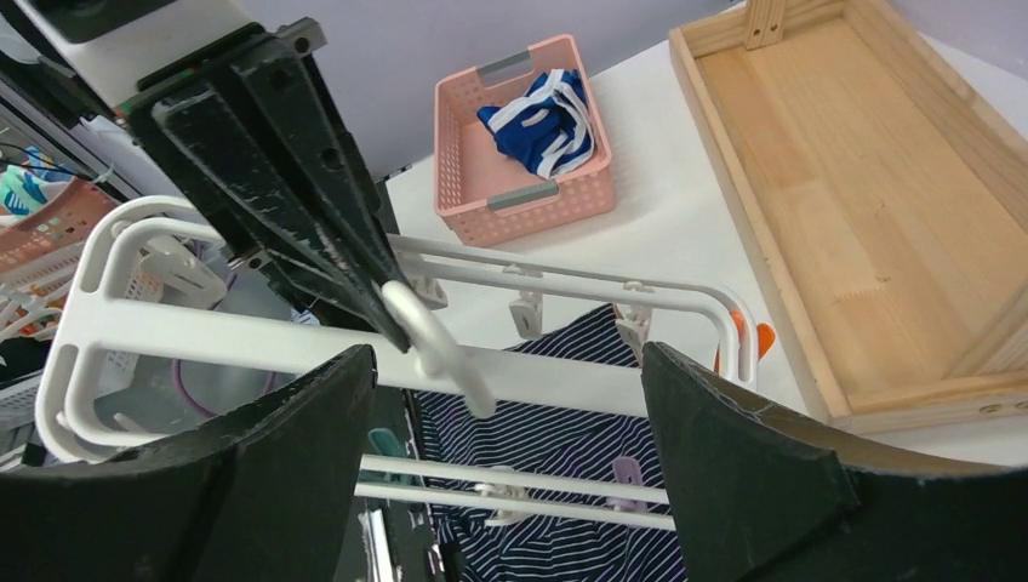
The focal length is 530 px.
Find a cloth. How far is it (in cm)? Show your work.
Pixel: (541, 127)
Edges: (503, 152), (587, 105)
Span in the image = sqrt((587 - 503)**2 + (152 - 105)**2) = 96 px
Physical span ~ 12.3 cm
Distance = focal length * physical span / span in the image = 530 * 12.3 / 96 = 67.9 cm
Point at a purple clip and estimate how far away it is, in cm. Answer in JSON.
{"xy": [626, 466], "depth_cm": 43.8}
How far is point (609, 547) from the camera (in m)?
0.41
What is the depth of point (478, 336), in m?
0.59
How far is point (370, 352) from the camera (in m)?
0.14
